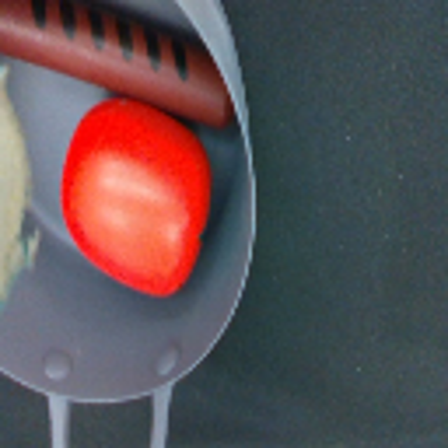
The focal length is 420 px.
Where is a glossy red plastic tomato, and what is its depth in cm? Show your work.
Position in the image: (138, 194)
Endpoints: (64, 178), (207, 214)
Apparent span = sqrt((207 - 64)^2 + (214 - 178)^2) = 147 px
Real span: about 5.5 cm
Depth = focal length * real span / apparent span = 420 * 5.5 / 147 = 15.7 cm
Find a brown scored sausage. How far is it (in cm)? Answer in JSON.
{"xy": [131, 61], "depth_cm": 16.9}
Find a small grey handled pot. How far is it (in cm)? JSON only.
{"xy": [208, 334], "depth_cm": 16.8}
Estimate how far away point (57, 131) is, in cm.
19.3
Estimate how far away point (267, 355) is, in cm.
23.5
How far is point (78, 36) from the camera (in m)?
0.165
